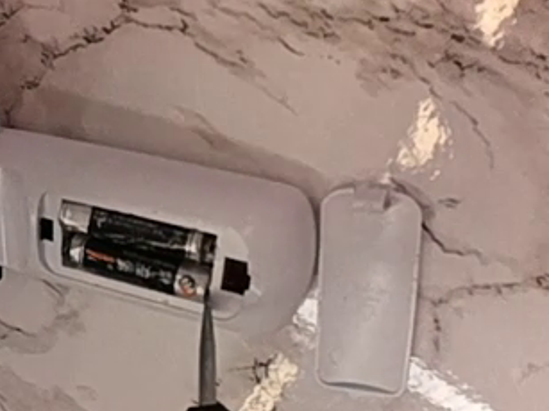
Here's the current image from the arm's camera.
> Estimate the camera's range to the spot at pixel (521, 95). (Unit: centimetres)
14.8 centimetres
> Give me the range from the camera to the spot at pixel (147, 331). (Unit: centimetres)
19.7 centimetres
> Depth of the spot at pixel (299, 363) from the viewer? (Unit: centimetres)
18.3 centimetres
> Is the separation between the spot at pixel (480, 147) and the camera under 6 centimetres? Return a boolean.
False
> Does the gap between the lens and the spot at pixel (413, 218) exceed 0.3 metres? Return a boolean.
False
